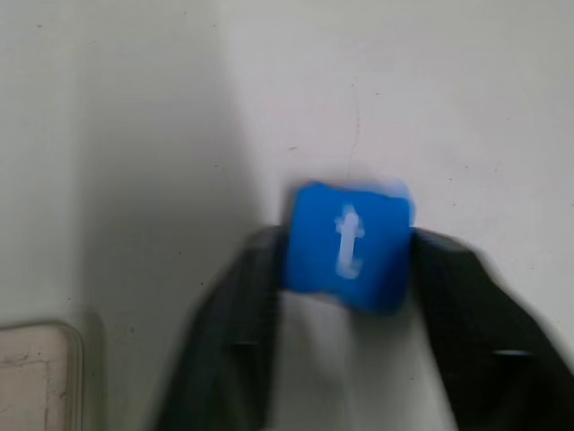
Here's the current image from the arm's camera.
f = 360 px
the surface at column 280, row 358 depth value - 9 centimeters
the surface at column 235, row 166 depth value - 11 centimeters
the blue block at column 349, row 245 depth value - 9 centimeters
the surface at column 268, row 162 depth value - 11 centimeters
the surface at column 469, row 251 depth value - 8 centimeters
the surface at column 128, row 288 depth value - 10 centimeters
